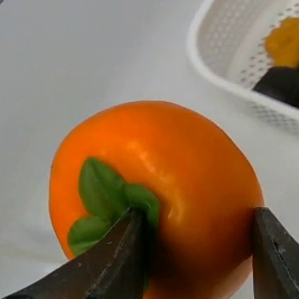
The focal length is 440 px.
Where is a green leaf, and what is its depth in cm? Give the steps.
Pixel: (142, 198)
Edge pixels: (127, 184), (159, 217)
Size in the image = sqrt((159 - 127)^2 + (217 - 184)^2) = 46 px
True size ≈ 1.5 cm
Depth = focal length * true size / size in the image = 440 * 1.5 / 46 = 14.3 cm
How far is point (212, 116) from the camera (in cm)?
51.3
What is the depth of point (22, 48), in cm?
62.7
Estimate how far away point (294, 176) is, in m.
0.462
